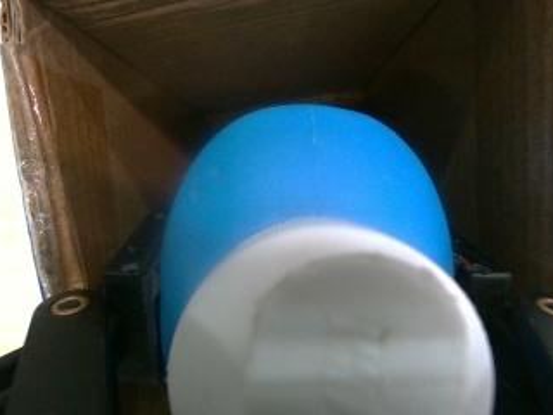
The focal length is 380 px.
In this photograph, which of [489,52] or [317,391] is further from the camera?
[489,52]

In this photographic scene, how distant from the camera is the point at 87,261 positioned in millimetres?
70

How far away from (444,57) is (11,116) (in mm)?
106

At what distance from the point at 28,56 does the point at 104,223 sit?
0.035 metres

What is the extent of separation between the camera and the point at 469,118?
0.097m

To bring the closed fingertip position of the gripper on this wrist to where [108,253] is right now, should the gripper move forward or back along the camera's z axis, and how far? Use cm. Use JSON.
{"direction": "back", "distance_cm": 3.5}

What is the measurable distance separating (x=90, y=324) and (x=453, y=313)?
5.9cm

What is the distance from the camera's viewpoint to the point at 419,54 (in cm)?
12.5

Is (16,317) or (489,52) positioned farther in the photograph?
(16,317)

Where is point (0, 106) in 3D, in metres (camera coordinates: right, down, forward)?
(-0.194, -0.071, 0.249)

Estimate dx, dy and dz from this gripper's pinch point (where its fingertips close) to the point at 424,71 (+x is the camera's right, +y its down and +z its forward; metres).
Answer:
(0.045, -0.051, 0.008)

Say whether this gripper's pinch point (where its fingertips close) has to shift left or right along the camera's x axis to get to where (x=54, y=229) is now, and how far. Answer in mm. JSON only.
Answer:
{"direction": "left", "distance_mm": 45}

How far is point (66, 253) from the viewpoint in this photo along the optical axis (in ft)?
0.237

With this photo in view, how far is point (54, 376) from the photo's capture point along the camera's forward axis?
0.054 m

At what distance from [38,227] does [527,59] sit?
98 mm

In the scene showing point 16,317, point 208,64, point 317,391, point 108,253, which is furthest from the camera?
point 16,317

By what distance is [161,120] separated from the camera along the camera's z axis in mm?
134

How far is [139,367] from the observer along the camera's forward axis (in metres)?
0.073

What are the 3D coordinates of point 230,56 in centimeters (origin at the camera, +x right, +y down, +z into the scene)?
(-1.5, -4.9, 12.0)

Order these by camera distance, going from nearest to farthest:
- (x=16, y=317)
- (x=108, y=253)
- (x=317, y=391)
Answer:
(x=317, y=391), (x=108, y=253), (x=16, y=317)

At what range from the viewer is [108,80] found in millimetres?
94

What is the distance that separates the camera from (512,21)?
77 millimetres

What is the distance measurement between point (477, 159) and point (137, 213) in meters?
0.086

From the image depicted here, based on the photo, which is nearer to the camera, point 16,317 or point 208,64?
point 208,64

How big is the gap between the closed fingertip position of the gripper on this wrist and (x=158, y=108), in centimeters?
6.5

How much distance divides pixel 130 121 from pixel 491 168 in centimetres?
9.5

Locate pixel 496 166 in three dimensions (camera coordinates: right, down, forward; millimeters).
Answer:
(49, -9, 86)
